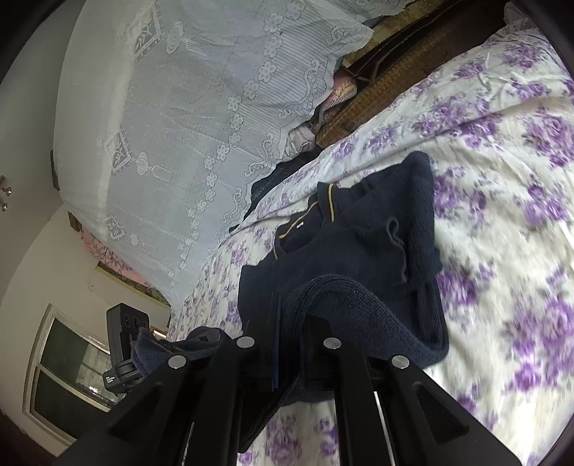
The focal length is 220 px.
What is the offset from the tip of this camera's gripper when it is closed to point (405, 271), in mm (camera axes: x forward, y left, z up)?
(38, -97, 12)

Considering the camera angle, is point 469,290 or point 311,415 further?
point 311,415

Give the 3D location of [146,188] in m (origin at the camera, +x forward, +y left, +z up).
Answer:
(0.708, 0.551, 0.208)

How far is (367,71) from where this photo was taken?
364 mm

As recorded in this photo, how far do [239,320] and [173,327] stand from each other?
86.4 centimetres

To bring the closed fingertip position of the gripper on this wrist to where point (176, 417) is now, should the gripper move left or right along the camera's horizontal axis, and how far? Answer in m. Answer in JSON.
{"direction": "left", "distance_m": 0.035}

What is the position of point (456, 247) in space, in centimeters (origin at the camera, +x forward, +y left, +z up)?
(14.1, -13.5, -0.4)

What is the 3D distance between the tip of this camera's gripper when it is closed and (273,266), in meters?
0.250

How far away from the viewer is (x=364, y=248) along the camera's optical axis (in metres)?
0.225

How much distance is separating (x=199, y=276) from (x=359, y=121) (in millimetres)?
896

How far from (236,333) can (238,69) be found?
589 millimetres

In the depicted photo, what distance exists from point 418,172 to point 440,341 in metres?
0.152

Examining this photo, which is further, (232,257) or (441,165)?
(232,257)

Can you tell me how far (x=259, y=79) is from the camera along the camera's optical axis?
401 millimetres

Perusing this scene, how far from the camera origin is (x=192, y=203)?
747 millimetres

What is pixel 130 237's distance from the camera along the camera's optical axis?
903 millimetres

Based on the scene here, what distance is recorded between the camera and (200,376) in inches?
2.51

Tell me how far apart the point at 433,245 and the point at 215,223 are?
764mm

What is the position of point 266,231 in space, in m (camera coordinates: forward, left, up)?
(0.521, 0.054, 0.028)

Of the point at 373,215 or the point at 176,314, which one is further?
the point at 176,314

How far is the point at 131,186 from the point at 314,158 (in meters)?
0.711

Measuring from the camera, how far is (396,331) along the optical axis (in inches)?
4.57

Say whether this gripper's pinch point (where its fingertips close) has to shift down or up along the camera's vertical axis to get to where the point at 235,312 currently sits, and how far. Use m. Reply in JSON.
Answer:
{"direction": "down", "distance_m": 0.119}

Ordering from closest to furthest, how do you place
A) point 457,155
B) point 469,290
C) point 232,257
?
point 469,290, point 457,155, point 232,257

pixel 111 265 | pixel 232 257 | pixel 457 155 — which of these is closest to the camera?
pixel 457 155

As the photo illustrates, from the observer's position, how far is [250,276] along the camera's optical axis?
40.7cm

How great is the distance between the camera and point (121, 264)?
4.650ft
